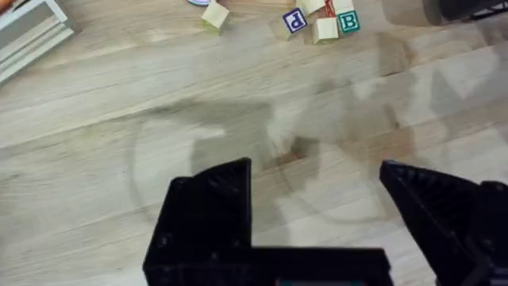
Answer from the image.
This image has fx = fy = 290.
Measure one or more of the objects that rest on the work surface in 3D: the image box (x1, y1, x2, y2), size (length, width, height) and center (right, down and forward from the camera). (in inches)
wooden alphabet block: [312, 17, 339, 44]; [1.4, 1.3, 1.2]; [4.2, -6.6, 17.6] in
wooden alphabet block: [270, 7, 308, 41]; [1.6, 1.6, 1.3]; [2.1, -7.1, 17.3] in

